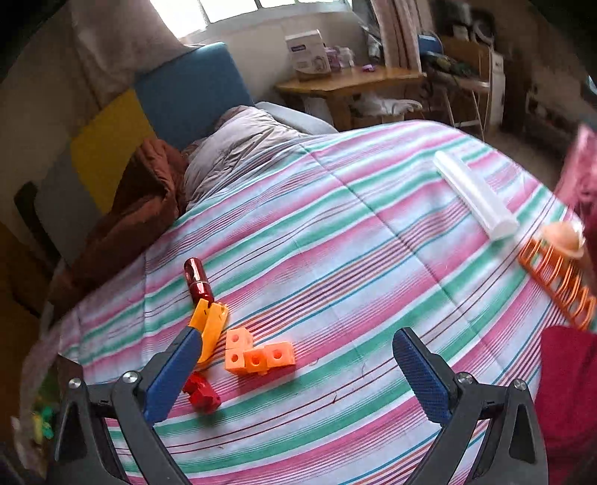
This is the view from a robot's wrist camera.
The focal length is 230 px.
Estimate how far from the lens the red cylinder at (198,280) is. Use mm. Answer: Approximately 242 mm.
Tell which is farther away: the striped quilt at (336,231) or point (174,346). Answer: The striped quilt at (336,231).
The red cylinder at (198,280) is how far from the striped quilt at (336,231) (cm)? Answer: Approximately 17 cm.
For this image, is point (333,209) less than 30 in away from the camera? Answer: Yep.
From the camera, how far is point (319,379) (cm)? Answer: Approximately 17 cm.
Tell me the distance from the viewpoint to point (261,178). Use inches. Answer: Approximately 14 in.
